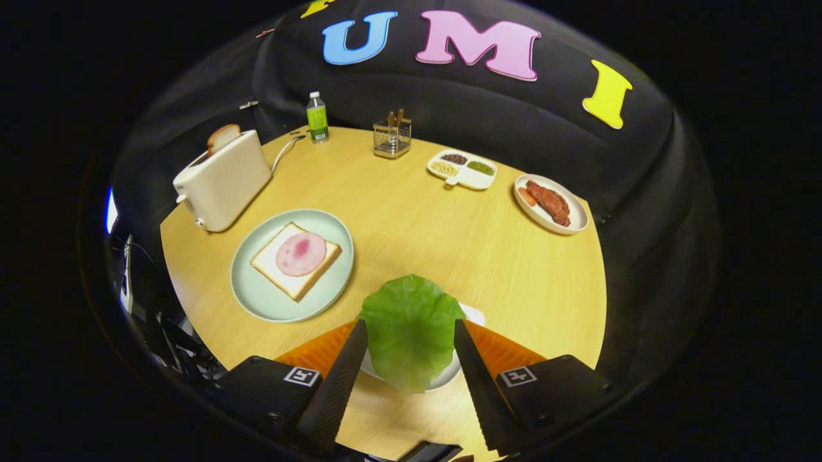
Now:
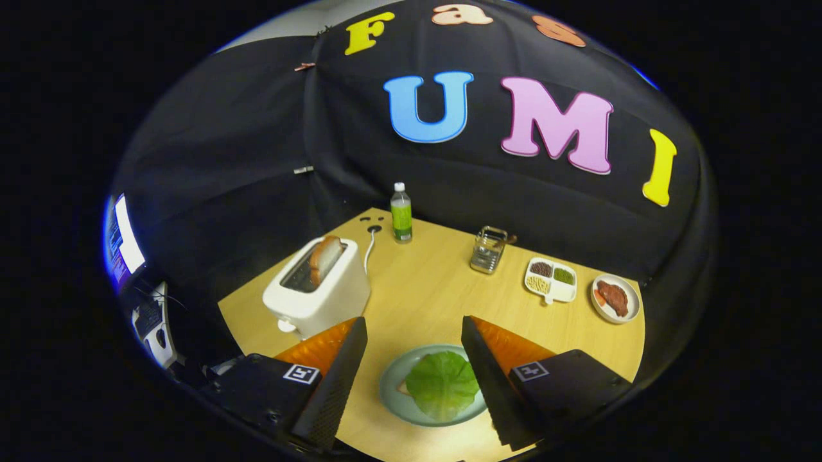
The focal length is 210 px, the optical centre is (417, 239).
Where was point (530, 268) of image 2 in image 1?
[440, 156]
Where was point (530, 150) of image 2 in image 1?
[445, 58]
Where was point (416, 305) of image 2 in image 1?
[308, 188]
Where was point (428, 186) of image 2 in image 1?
[352, 98]
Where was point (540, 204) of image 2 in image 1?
[458, 104]
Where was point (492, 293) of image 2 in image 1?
[389, 178]
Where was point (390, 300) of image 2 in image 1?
[287, 188]
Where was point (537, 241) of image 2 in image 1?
[460, 144]
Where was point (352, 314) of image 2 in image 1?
[246, 195]
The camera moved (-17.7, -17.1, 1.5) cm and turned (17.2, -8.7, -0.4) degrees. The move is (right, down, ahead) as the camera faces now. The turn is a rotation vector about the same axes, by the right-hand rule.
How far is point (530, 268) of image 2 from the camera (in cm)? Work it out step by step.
Match in image 1: (440, 156)
Lens distortion: too large to triangulate
Depth ≈ 52.0 cm
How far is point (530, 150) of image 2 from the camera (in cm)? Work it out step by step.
Match in image 1: (445, 58)
Lens distortion: too large to triangulate
Depth ≈ 49.6 cm
